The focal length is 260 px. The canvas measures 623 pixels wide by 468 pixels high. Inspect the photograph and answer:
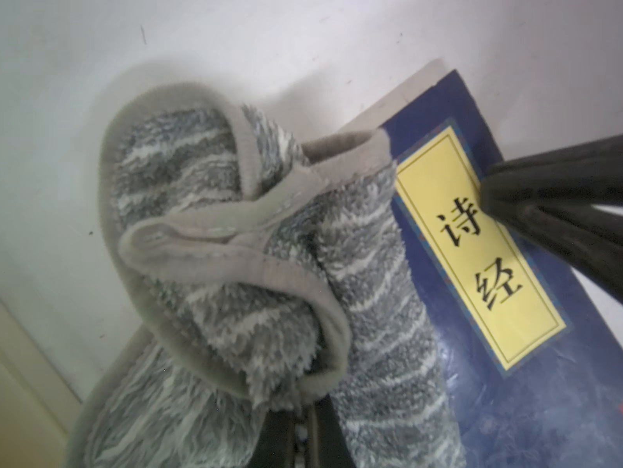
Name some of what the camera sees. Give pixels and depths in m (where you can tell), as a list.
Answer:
- yellow label (479, 264): 0.110 m
- cloth (256, 284)

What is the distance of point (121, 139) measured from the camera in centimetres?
7.7

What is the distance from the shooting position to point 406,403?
9.1 cm

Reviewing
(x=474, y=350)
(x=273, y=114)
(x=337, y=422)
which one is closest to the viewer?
(x=337, y=422)

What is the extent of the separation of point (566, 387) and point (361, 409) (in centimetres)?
9.6

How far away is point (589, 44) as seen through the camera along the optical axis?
108mm

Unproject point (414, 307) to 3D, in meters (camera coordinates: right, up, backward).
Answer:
(0.035, -0.024, -0.090)

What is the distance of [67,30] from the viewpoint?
8.2 cm

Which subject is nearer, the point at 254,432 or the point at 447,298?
the point at 254,432

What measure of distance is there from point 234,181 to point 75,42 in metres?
0.07

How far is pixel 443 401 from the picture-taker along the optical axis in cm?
9.4

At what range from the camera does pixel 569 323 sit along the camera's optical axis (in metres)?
0.12

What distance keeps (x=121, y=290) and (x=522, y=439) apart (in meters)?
0.17

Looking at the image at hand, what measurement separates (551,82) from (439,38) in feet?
0.17

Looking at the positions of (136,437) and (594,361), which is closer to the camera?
(136,437)

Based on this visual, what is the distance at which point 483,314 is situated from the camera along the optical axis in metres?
0.11

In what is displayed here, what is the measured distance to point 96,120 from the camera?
0.09 m

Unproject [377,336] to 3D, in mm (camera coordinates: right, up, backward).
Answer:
(21, -31, -86)
